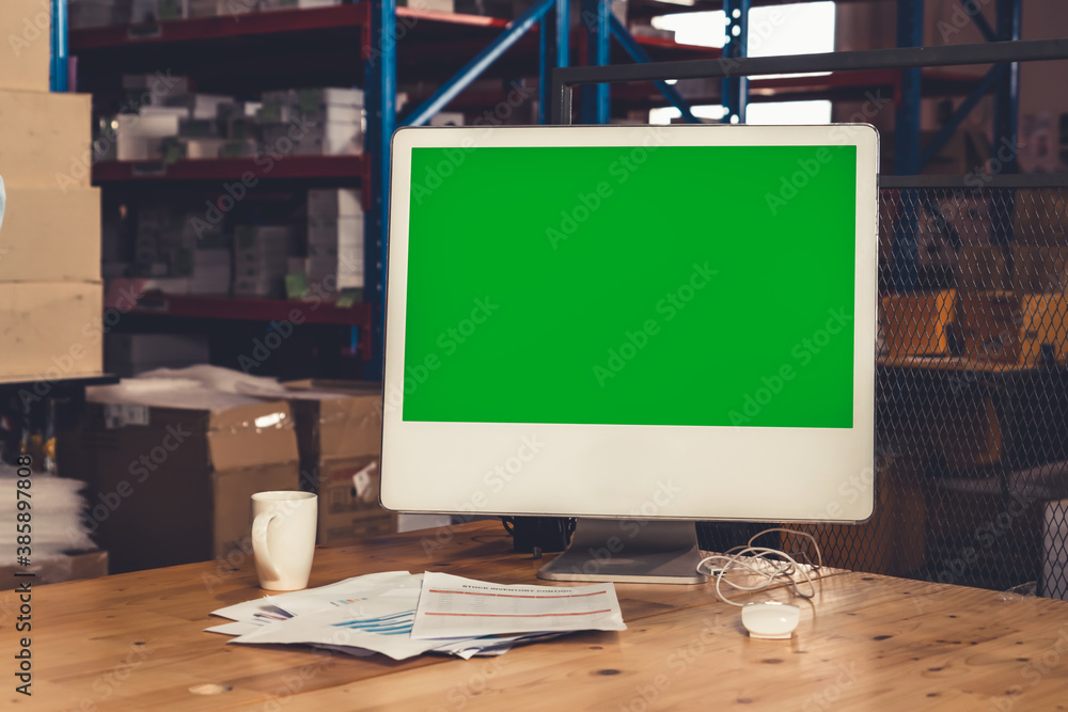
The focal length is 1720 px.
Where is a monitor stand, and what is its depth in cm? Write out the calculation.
Pixel: (629, 553)
Edges: (537, 572), (697, 551)
Size in the image = √((697 - 537)² + (572 - 551)²) = 161 px
Real size ≈ 19.0 cm
Depth = focal length × real size / size in the image = 1720 × 19.0 / 161 = 203.0 cm
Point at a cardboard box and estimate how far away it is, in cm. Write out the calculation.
Pixel: (174, 470)
Edges: (61, 474), (296, 459)
Size in the image = √((296 - 61)² + (474 - 459)²) = 235 px
Real size ≈ 47.4 cm
Depth = focal length × real size / size in the image = 1720 × 47.4 / 235 = 346.9 cm
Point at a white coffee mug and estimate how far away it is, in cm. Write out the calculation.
Pixel: (283, 538)
Edges: (282, 590), (284, 492)
Size in the image = √((284 - 282)² + (590 - 492)²) = 98 px
Real size ≈ 10.9 cm
Depth = focal length × real size / size in the image = 1720 × 10.9 / 98 = 191.3 cm
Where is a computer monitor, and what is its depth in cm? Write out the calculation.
Pixel: (633, 330)
Edges: (386, 338), (873, 326)
Size in the image = √((873 - 386)² + (338 - 326)²) = 487 px
Real size ≈ 55.6 cm
Depth = focal length × real size / size in the image = 1720 × 55.6 / 487 = 196.4 cm
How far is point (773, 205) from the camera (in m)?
1.970
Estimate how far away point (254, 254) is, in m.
4.757
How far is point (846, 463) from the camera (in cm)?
193.7
